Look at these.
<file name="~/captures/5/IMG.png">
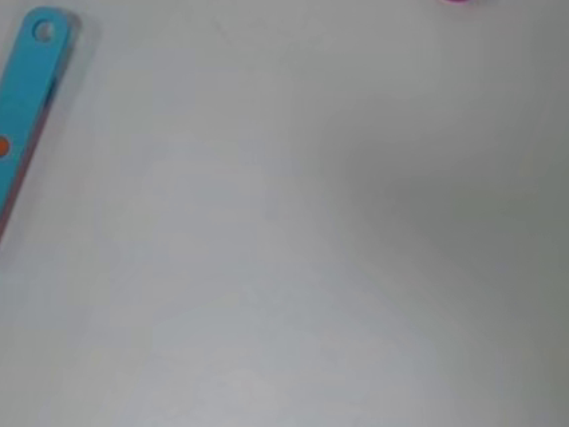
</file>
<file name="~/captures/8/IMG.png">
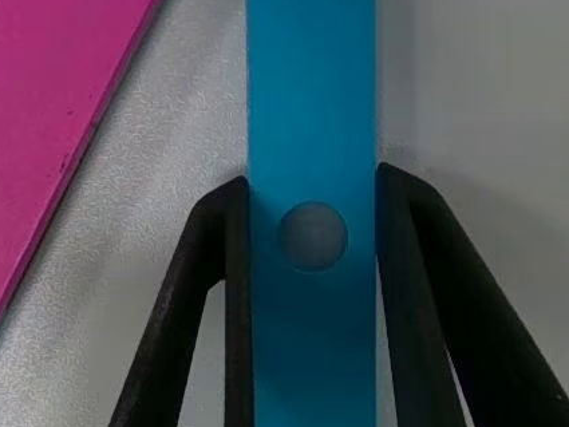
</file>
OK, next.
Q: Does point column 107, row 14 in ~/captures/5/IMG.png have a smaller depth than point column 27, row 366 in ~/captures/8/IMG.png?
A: No
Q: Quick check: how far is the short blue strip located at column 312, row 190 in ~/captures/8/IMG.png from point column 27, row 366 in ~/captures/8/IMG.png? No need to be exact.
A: 49 millimeters
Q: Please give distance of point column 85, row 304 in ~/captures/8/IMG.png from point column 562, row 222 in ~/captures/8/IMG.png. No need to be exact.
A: 72 millimeters
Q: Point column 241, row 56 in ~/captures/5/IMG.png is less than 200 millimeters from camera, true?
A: No
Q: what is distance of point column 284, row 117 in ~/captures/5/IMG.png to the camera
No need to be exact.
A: 349 millimeters
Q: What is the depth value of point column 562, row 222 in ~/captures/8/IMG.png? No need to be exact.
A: 131 millimeters
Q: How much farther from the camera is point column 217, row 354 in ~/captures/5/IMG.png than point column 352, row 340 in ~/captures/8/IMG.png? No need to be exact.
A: 219 millimeters
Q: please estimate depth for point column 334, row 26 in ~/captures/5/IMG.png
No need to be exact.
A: 351 millimeters
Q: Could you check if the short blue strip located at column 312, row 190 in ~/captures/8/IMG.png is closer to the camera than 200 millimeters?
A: Yes
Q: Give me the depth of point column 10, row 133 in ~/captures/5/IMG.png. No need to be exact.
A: 350 millimeters
